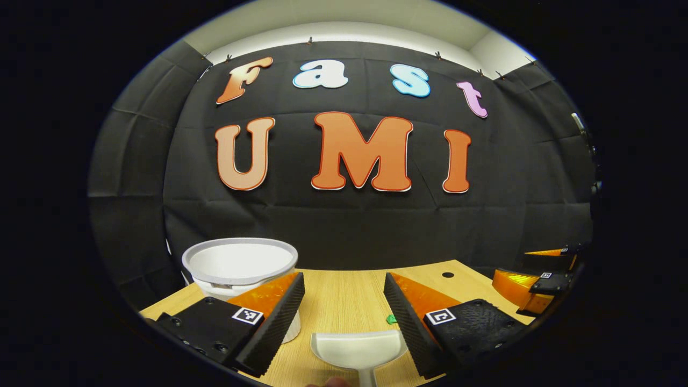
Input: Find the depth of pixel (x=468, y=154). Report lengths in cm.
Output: Looks like 61.3 centimeters.
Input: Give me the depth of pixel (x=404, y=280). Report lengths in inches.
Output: About 5.1 inches from the camera.
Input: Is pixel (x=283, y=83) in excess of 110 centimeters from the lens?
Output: No.
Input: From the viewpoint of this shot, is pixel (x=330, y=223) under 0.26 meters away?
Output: No.
